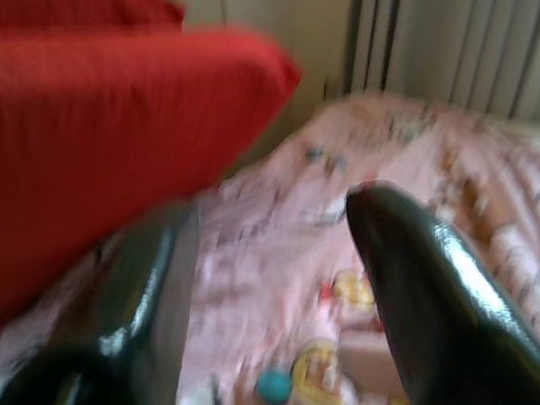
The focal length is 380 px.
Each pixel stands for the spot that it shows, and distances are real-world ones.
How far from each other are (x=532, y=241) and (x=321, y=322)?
45.3 cm

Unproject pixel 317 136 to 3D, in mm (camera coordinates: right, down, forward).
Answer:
(117, -164, 914)

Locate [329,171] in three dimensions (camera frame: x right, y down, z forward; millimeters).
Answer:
(134, -71, 840)

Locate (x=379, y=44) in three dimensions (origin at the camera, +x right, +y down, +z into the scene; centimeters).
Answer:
(38.0, -55.3, 128.8)

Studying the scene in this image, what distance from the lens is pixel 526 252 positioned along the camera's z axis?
1.964ft

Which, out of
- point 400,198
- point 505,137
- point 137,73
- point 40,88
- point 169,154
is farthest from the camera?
point 505,137

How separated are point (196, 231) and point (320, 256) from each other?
1.750ft

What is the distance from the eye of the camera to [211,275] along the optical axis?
539mm

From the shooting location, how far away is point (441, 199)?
2.556 feet

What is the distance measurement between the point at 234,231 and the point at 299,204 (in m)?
0.14

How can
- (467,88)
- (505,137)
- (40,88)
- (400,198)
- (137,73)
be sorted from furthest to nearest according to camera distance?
(467,88) → (505,137) → (137,73) → (40,88) → (400,198)

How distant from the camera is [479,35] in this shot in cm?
113.7

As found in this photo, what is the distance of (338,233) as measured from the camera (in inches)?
25.91

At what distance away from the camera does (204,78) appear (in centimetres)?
43.1

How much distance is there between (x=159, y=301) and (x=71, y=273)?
63.0 centimetres

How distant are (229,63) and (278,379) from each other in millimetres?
363

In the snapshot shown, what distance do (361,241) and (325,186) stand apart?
699 mm

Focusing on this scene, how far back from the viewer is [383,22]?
1.24 meters

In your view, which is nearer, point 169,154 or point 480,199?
point 169,154

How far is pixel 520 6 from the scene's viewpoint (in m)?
1.05

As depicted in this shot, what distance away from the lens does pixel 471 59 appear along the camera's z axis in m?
1.18

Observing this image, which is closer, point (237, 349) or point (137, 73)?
point (137, 73)

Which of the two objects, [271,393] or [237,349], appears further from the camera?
[237,349]
